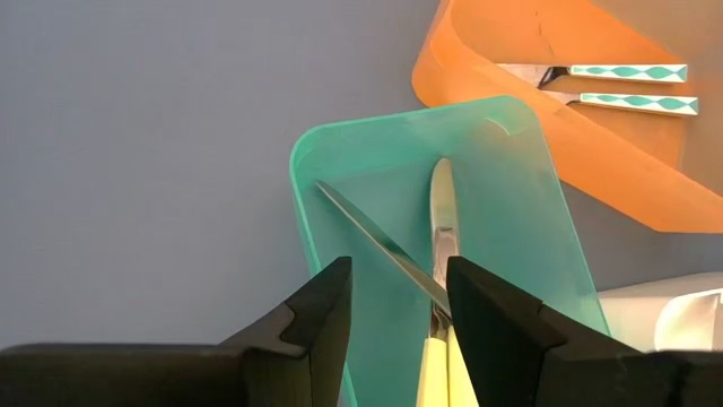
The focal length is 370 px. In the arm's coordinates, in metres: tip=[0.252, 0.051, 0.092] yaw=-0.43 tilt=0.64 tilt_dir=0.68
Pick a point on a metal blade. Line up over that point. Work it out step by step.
Metal blade: pixel (357, 216)
Spot straight below the gripper: (325, 279)
Error right in the image ≈ 0.014 m
Error up in the image ≈ 0.034 m
Image right, in the arm's axes = (cos(yaw), sin(yaw)) = (cos(-0.43), sin(-0.43)) = (0.909, -0.417)
Image up, in the arm's axes = (-sin(yaw), cos(yaw)) = (0.417, 0.909)
Move = error right * image right + error up * image up = 0.014 * (0.909, -0.417) + 0.034 * (0.417, 0.909) = (0.027, 0.025) m
Target = tip + move = (0.252, 0.051) + (0.027, 0.025) = (0.279, 0.076) m
Length of the move = sqrt(0.027^2 + 0.025^2) = 0.037 m
Lined up to begin with (within 0.02 m)? 0.037 >= 0.02, so no
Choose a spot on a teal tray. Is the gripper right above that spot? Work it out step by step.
Teal tray: pixel (373, 156)
Spot straight below the gripper: (325, 279)
Error right in the image ≈ 0.020 m
Error up in the image ≈ 0.066 m
Image right, in the arm's axes = (cos(yaw), sin(yaw)) = (cos(-0.43), sin(-0.43)) = (0.909, -0.417)
Image up, in the arm's axes = (-sin(yaw), cos(yaw)) = (0.417, 0.909)
Move = error right * image right + error up * image up = 0.020 * (0.909, -0.417) + 0.066 * (0.417, 0.909) = (0.046, 0.052) m
Target = tip + move = (0.252, 0.051) + (0.046, 0.052) = (0.298, 0.103) m
Length of the move = sqrt(0.046^2 + 0.052^2) = 0.069 m
Lined up (within 0.02 m)? 0.069 >= 0.02, so no
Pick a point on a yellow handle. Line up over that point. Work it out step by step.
Yellow handle: pixel (433, 380)
Spot straight below the gripper: (325, 279)
Error right in the image ≈ 0.041 m
Error up in the image ≈ -0.046 m
Image right, in the arm's axes = (cos(yaw), sin(yaw)) = (cos(-0.43), sin(-0.43)) = (0.909, -0.417)
Image up, in the arm's axes = (-sin(yaw), cos(yaw)) = (0.417, 0.909)
Move = error right * image right + error up * image up = 0.041 * (0.909, -0.417) + (-0.046) * (0.417, 0.909) = (0.018, -0.059) m
Target = tip + move = (0.252, 0.051) + (0.018, -0.059) = (0.270, -0.008) m
Length of the move = sqrt(0.018^2 + (-0.059)^2) = 0.062 m
Lined up to begin with (within 0.02 m)? 0.062 >= 0.02, so no
